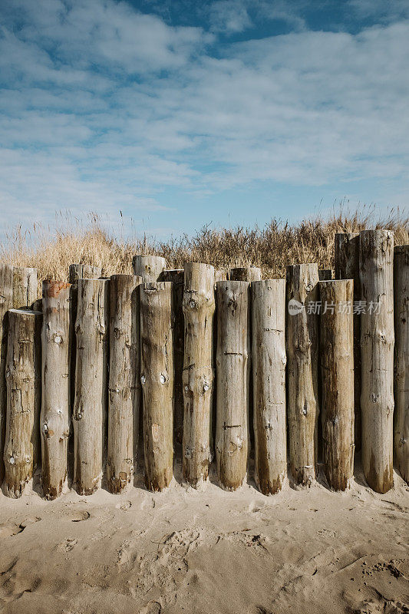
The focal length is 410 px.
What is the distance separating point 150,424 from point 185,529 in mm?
885

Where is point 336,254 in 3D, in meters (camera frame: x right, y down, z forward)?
(1.28, -0.51, 4.01)

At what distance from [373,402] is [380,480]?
0.68 m

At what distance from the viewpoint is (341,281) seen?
3660mm

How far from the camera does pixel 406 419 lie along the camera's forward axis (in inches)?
149

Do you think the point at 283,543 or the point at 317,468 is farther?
the point at 317,468

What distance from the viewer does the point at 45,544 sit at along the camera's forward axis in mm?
2998

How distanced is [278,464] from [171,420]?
39.7 inches

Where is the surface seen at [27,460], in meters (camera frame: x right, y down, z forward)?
(-1.60, 1.39, 3.73)

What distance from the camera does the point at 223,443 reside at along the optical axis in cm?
361

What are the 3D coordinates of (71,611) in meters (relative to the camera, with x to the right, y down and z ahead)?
(-0.79, 1.80, 2.44)

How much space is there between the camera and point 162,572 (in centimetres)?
269

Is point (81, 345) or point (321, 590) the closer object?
point (321, 590)

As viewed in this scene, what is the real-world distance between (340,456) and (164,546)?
1693mm

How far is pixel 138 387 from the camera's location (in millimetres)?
3734

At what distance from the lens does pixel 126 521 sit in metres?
3.23

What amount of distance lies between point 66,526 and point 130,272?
606 cm

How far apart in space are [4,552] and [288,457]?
7.70 ft

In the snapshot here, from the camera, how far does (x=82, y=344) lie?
370 centimetres

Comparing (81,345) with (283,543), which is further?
(81,345)

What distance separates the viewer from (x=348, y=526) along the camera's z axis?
315 cm
